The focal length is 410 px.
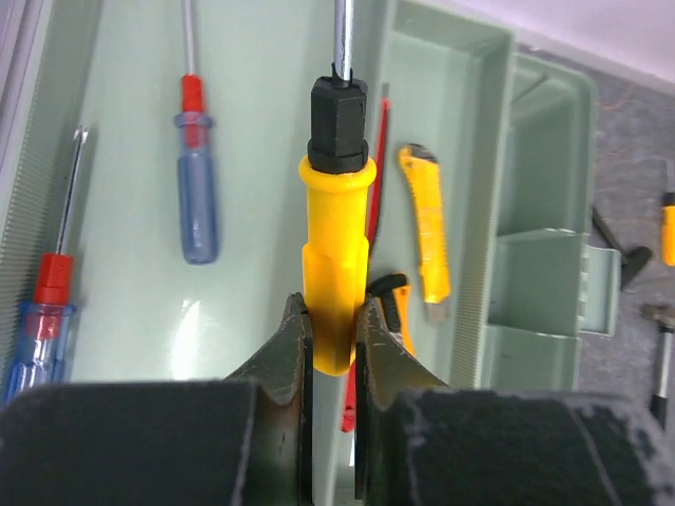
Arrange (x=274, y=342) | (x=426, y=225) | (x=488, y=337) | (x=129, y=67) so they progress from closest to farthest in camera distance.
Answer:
(x=274, y=342) → (x=129, y=67) → (x=426, y=225) → (x=488, y=337)

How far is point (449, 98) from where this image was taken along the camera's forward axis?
1.136ft

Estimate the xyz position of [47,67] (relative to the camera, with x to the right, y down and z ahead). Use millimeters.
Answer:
(-139, -87, 192)

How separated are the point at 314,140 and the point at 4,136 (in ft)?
0.55

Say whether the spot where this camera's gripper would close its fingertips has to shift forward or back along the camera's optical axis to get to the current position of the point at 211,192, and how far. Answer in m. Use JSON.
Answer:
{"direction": "forward", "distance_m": 0.076}

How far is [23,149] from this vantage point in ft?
0.60

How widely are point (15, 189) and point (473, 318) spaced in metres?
0.28

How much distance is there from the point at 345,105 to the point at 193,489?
0.08 metres

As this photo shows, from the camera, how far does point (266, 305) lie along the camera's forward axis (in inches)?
9.33

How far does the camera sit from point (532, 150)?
475 mm

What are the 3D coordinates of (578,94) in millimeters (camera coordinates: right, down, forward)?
(240, -164, 419)

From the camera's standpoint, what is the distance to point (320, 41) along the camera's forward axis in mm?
256

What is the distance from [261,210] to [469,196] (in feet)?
0.59

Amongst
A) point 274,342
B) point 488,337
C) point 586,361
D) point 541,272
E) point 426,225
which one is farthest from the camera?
point 586,361

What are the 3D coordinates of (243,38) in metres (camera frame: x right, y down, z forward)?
(-0.060, -0.128, 0.244)

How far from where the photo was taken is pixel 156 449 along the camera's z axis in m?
0.03

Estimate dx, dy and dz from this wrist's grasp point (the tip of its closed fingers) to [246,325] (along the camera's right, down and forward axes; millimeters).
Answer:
(-53, 21, 85)

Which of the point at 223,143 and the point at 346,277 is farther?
the point at 223,143

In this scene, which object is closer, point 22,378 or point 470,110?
point 22,378

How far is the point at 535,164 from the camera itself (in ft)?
1.53

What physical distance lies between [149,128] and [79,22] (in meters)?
0.06

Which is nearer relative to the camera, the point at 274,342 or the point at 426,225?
the point at 274,342

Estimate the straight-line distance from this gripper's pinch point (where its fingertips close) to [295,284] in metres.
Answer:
0.10

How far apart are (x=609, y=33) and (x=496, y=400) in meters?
0.68

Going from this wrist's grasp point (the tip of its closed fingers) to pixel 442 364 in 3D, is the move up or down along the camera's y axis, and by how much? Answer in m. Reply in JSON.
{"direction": "down", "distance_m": 0.068}

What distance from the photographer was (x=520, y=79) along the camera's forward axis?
0.42m

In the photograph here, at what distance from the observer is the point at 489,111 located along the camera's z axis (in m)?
0.33
